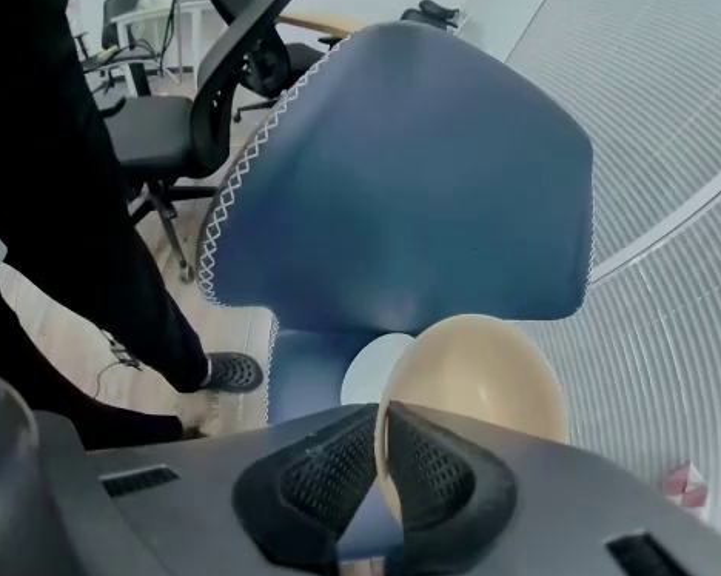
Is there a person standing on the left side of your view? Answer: Yes, a person's legs in dark trousers are visible on the left.
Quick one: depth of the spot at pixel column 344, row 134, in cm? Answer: 15.1
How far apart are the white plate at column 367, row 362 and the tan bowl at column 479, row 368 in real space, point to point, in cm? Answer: 27.4
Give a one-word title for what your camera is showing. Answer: Bowl
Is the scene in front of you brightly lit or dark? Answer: The scene is brightly lit, with a pale floor and walls clearly visible.
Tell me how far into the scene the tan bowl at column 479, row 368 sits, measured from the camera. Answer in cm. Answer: 13.2
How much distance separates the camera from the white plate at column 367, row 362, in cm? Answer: 38.7
